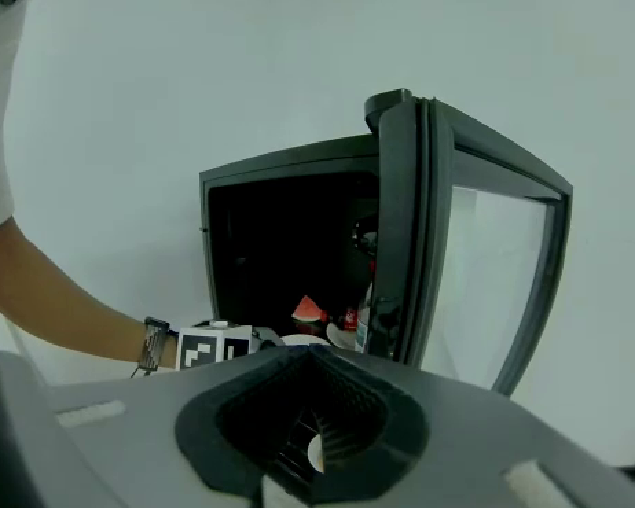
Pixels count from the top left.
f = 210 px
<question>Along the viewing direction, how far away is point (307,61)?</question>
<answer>23.9 inches</answer>
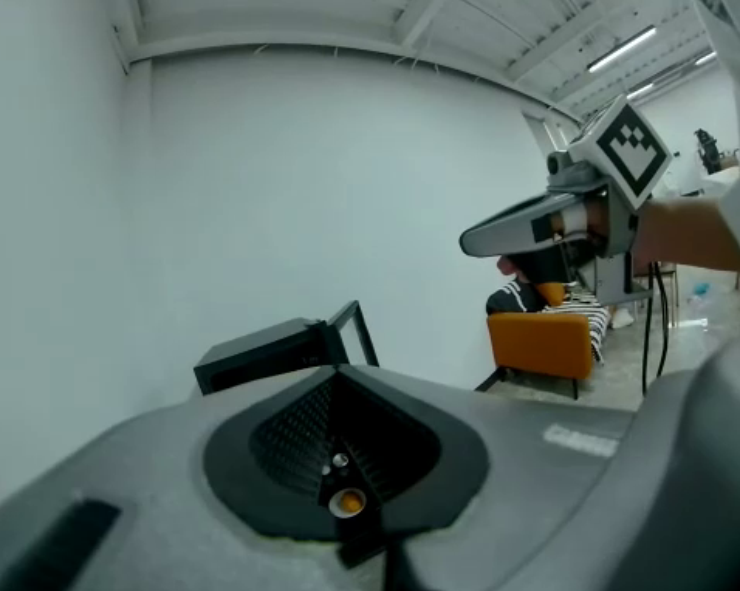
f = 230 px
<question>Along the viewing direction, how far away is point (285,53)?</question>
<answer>38.2 inches</answer>
